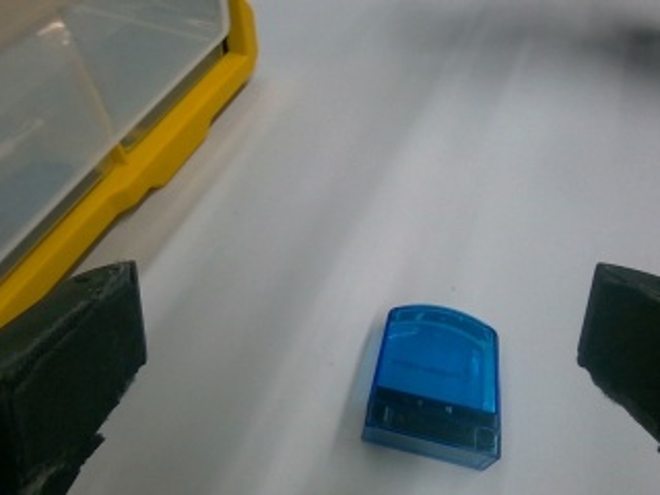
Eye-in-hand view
### Depth of point [87, 232] from the viewer? Reply in plain English.
227 millimeters.

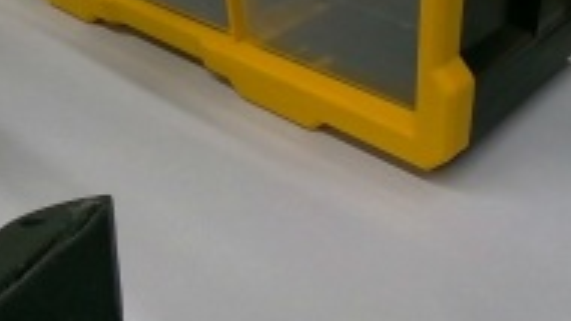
### Depth of point [521, 232] from the viewer? Reply in plain English.
250 millimeters.

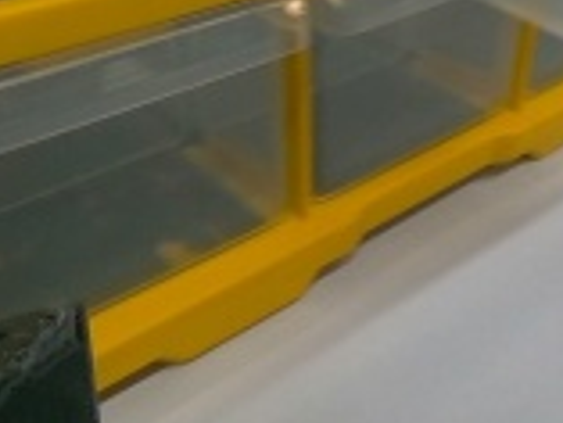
### Depth of point [274, 292] from the viewer? Reply in plain English.
271 millimeters.

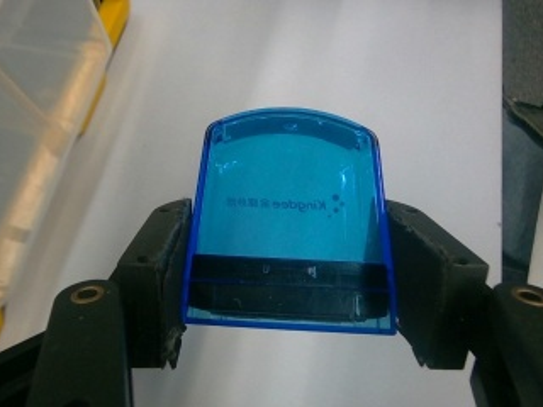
### Depth of point [523, 29] from the viewer? Reply in plain English.
1095 millimeters.

